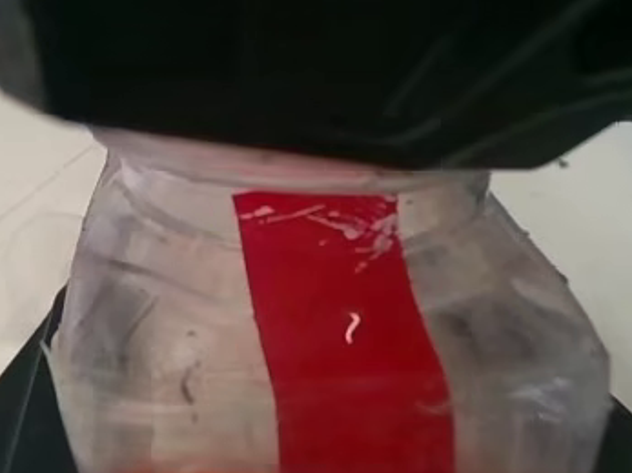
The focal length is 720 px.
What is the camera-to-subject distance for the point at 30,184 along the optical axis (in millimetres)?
440

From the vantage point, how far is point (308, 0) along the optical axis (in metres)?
0.055

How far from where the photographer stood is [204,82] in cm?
5.7

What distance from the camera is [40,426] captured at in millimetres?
60

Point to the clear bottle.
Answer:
(330,402)
